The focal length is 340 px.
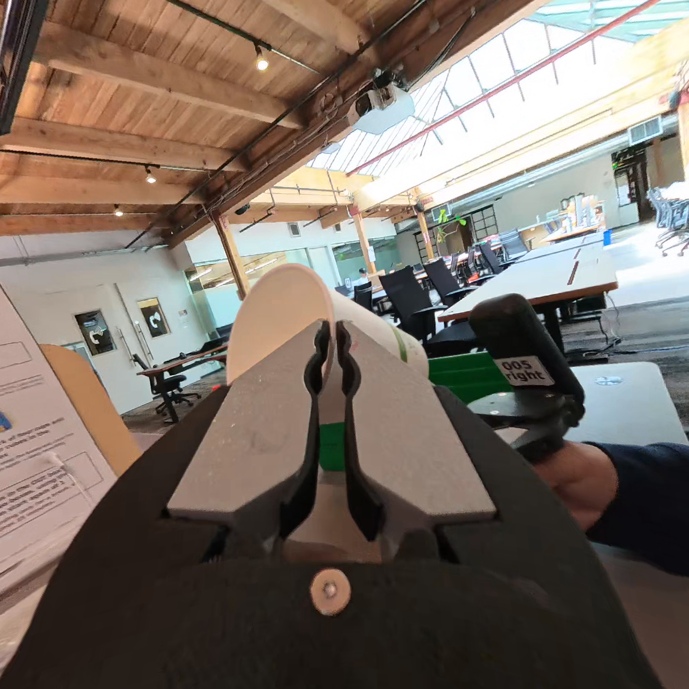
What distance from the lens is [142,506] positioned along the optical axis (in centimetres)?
6.3

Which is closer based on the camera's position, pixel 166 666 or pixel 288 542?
pixel 166 666

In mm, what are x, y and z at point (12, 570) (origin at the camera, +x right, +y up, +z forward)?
(-304, -207, 296)

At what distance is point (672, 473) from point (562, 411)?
8.9 centimetres

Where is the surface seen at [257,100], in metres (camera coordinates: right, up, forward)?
(-1.016, 2.795, 3.985)

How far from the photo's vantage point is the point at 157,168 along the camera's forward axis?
4939mm

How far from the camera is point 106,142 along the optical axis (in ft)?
12.475

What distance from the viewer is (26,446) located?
1.138 ft

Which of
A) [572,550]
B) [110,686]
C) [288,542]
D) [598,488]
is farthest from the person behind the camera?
[288,542]

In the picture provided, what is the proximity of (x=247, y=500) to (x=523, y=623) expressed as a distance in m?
0.047

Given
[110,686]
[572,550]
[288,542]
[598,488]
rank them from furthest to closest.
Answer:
[288,542]
[598,488]
[572,550]
[110,686]

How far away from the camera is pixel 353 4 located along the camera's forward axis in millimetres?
3220

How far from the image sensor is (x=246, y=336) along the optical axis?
7.44 inches

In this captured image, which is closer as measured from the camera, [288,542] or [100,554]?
[100,554]

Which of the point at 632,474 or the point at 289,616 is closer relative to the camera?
the point at 289,616

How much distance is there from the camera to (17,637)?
0.353 m

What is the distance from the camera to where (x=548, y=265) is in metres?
2.487

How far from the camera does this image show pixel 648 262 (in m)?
4.962

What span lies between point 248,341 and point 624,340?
10.930 feet

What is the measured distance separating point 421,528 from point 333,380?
83mm

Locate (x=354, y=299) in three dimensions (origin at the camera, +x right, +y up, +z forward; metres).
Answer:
(0.113, 0.540, 4.172)

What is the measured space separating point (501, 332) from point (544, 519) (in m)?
0.226

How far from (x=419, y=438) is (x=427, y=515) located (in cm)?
1.9
